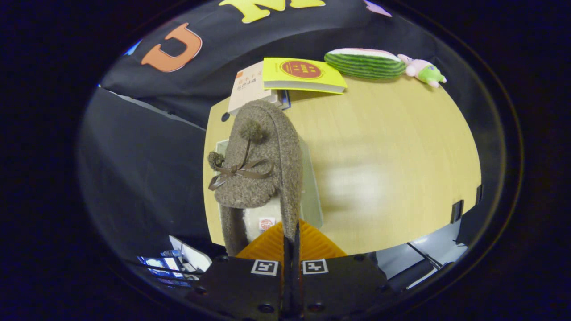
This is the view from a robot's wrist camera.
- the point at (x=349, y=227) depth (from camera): 337 mm
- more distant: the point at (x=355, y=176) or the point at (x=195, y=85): the point at (x=195, y=85)
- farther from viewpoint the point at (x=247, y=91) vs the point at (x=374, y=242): the point at (x=247, y=91)
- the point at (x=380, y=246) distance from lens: 285 mm
